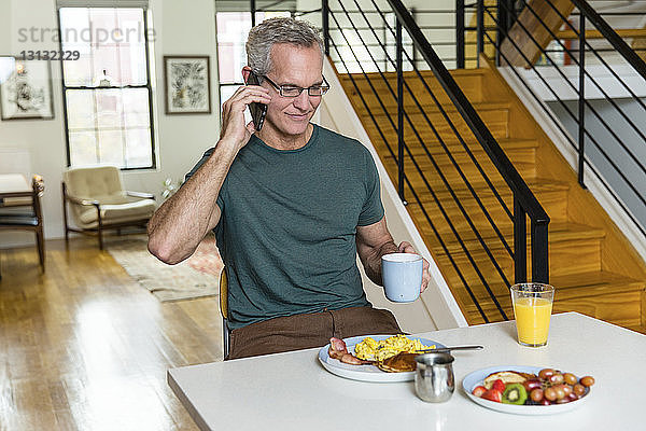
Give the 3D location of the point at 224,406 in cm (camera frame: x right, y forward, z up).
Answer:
(-16, 130, -31)

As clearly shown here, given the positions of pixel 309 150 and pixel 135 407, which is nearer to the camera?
pixel 309 150

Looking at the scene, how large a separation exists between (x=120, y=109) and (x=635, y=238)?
279 inches

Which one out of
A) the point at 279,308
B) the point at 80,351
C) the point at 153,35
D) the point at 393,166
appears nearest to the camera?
the point at 279,308

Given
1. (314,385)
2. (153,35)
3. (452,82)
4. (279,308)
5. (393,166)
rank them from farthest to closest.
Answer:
(153,35), (393,166), (452,82), (279,308), (314,385)

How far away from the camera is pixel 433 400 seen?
1281mm

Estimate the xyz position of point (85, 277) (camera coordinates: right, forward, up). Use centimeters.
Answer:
(-199, 675, -52)

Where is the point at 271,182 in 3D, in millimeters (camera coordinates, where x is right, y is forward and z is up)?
(-134, 2109, 86)

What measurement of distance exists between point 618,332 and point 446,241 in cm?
169

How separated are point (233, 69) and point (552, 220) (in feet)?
22.2

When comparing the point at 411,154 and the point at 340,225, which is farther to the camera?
the point at 411,154

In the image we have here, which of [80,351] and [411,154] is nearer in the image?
[411,154]

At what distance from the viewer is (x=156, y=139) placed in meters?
9.38

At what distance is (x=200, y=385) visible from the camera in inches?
55.1

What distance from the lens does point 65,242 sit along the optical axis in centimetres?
870

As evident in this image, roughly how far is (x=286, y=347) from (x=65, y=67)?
7.79 meters

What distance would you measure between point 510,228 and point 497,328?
1838 millimetres

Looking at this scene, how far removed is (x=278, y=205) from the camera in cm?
210

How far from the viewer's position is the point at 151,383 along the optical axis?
3.88 m

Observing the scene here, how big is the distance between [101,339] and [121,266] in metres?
2.58

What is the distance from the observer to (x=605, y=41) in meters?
5.46

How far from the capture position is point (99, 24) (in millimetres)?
9188

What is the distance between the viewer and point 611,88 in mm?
4438
